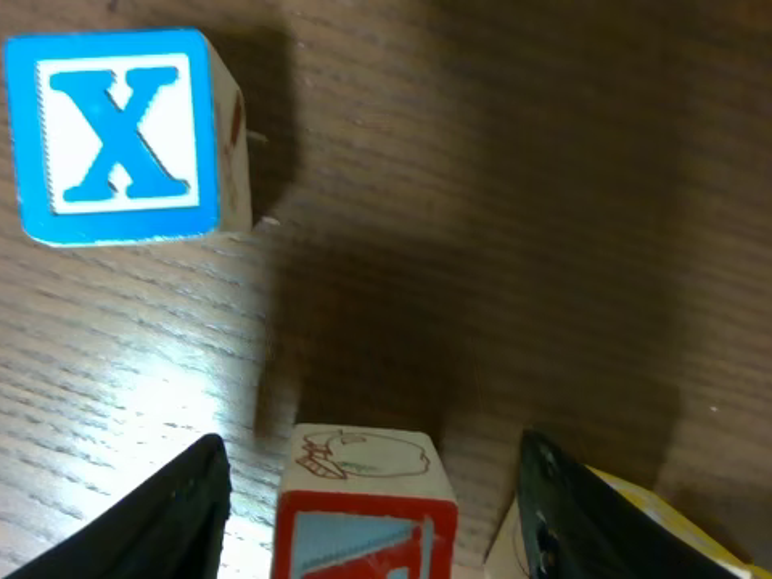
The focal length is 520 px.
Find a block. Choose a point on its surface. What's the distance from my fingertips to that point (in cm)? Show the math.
Where the fingertips would meet: at (362, 479), depth: about 9.5 cm
Block: at (127, 110), depth: about 7.6 cm
Ahead = object depth - fingertip depth = 7.6 - 9.5 = -1.9 cm
Right of the fingertips: about -3.4 cm
Down from the fingertips: about -6.1 cm
Straight-line distance = sqrt(ahead^2 + right^2 + down^2) = sqrt((-1.9)^2 + (-3.4)^2 + (-6.1)^2) = 7.2 cm
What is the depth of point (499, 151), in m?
0.109
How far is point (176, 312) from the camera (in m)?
0.109
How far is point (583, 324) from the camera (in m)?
0.113
